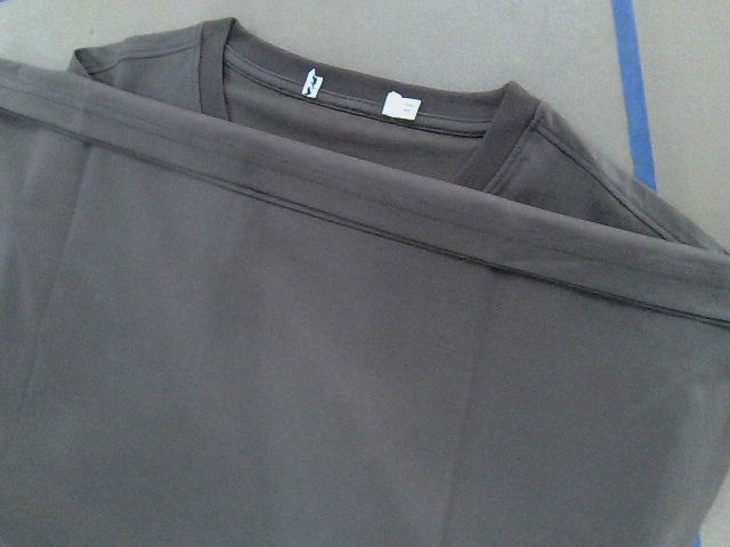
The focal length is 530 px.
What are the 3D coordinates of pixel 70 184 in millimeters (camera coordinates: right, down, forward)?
(-189, -56, 336)

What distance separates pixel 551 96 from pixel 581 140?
0.093 ft

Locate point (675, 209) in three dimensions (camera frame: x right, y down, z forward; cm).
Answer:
(15.5, -3.1, 26.4)

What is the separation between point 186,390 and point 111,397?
0.170 feet

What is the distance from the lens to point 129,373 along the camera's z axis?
325 millimetres

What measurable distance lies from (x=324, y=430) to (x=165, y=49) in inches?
9.73

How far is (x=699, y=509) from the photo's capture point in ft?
0.853

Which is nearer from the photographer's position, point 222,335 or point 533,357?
point 533,357

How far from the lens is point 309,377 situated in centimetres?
30.1

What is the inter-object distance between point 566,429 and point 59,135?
13.80 inches

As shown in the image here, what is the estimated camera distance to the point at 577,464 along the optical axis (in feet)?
0.889

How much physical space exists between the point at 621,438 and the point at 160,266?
27.6 centimetres

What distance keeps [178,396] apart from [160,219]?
108mm

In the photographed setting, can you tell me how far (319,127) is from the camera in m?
0.304

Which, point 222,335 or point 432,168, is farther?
point 222,335

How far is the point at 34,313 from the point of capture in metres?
0.339

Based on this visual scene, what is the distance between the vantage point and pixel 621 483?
26.5 centimetres

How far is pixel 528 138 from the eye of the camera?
11.04 inches

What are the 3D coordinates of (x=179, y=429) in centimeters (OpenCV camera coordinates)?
(-11.2, 9.4, 31.6)

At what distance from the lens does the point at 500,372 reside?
282 millimetres
